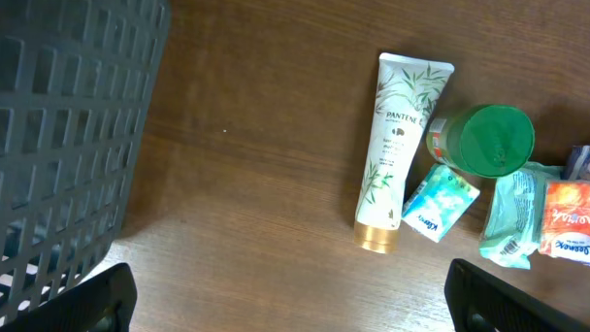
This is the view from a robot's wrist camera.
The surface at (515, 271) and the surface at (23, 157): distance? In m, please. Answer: 0.494 m
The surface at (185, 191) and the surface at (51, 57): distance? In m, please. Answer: 0.221 m
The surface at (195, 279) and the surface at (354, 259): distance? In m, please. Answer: 0.203 m
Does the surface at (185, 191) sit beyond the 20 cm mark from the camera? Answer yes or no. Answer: yes
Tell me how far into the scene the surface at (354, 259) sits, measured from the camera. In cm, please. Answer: 38.8 cm
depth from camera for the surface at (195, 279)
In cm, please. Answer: 40.0 cm
